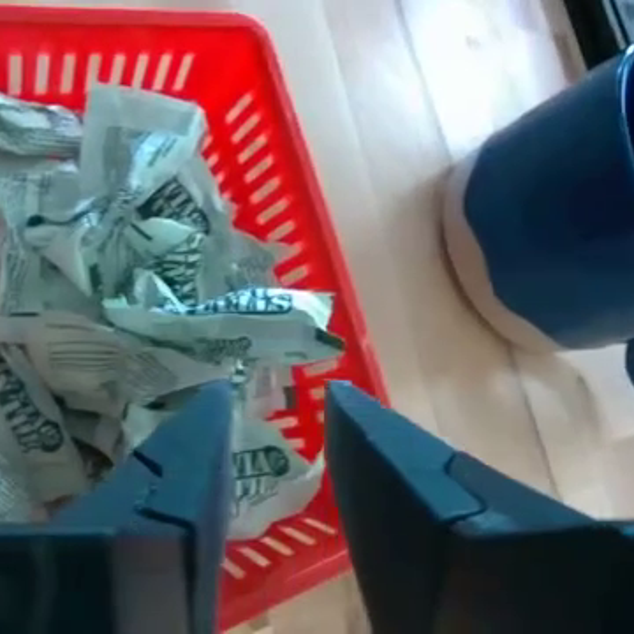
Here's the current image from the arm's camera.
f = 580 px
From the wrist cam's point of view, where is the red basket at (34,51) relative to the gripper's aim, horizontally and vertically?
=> 6.3 centimeters left and 6.7 centimeters up to line up with the red basket.
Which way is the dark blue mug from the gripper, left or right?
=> The dark blue mug? right.
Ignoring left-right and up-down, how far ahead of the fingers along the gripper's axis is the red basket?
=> 6.6 centimeters from the fingertips.
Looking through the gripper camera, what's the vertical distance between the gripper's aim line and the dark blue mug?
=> 2.2 centimeters up in the wrist view.
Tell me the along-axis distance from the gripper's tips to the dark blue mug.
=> About 8.6 centimeters, forward only.
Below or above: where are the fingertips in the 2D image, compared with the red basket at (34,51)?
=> The fingertips appear below the red basket at (34,51) in the 2D image.
